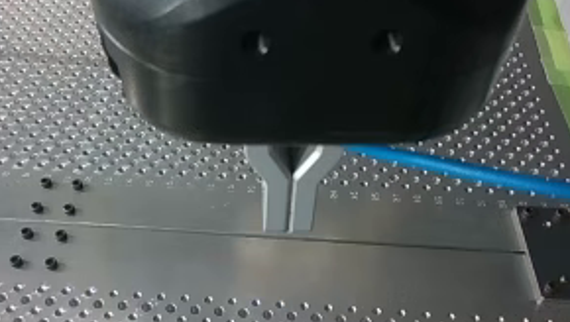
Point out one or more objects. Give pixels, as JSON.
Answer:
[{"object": "cable", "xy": [492, 175]}]

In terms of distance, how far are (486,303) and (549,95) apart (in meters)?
0.30

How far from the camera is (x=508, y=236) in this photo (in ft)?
1.84

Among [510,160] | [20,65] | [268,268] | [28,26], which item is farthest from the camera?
[28,26]

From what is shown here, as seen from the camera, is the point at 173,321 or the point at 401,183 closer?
the point at 173,321

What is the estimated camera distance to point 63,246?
515 millimetres

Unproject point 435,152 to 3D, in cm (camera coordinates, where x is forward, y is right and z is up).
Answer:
(62.8, 15.4, 0.9)

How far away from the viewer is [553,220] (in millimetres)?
571

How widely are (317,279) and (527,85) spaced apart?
0.37m

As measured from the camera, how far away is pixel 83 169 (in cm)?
57.8

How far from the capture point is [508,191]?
599mm

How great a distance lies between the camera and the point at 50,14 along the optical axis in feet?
2.46

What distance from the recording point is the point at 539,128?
0.66 meters

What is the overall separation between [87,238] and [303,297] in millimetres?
199

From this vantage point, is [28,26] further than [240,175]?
Yes

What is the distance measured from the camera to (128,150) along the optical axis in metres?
0.60

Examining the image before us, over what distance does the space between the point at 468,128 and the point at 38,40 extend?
0.51 meters

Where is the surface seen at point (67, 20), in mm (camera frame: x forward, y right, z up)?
(742, -272, 176)
